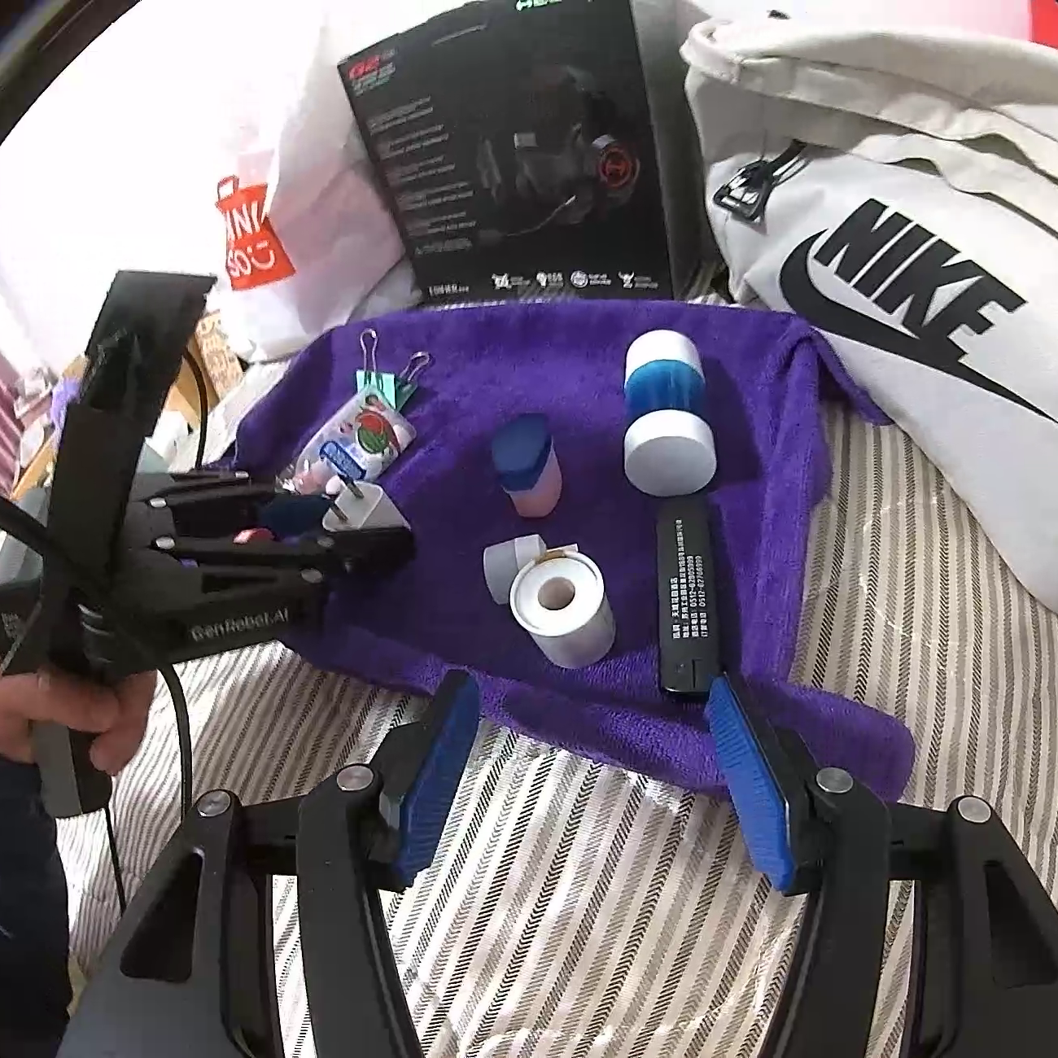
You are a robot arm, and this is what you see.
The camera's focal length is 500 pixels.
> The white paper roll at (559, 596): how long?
0.039 meters.
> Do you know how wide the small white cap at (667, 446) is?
0.034 meters.
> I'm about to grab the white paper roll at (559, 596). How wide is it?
0.027 meters.
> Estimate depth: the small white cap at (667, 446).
0.179 meters.
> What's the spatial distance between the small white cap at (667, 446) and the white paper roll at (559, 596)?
0.068 meters.
